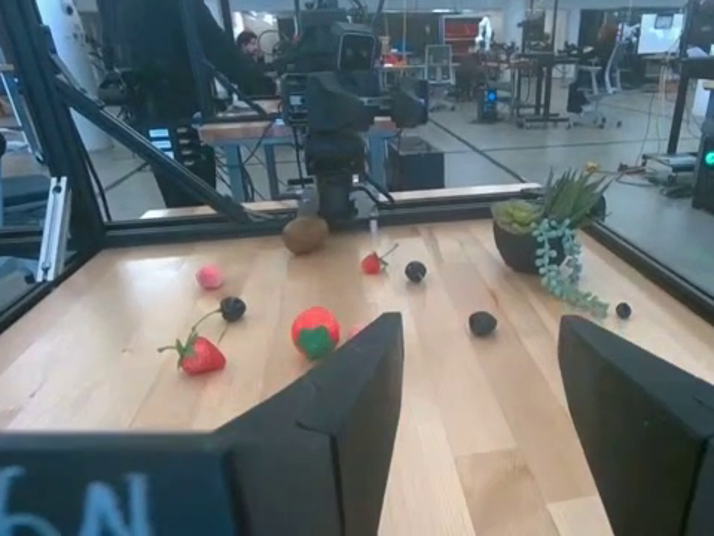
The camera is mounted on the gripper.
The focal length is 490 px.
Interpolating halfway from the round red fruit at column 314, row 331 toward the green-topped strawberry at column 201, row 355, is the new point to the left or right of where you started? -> left
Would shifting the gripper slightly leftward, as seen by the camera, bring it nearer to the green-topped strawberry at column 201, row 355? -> yes
